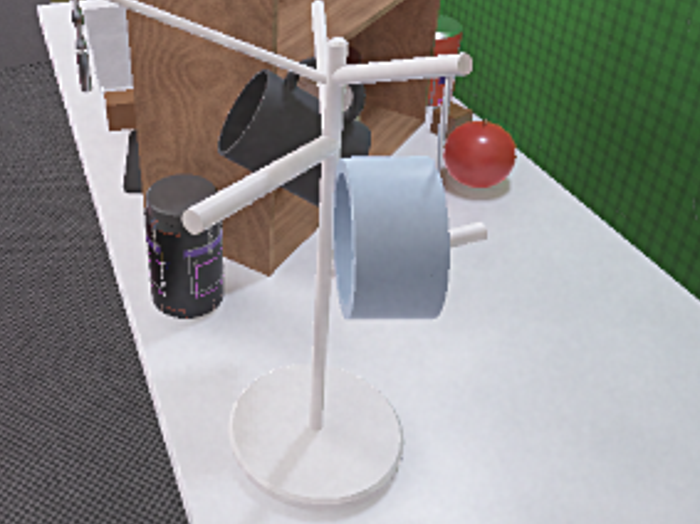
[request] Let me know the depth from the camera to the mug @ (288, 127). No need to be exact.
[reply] 607 mm
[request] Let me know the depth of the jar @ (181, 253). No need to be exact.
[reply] 723 mm
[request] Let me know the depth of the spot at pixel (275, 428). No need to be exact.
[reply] 675 mm
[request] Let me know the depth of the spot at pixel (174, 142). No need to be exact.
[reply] 800 mm
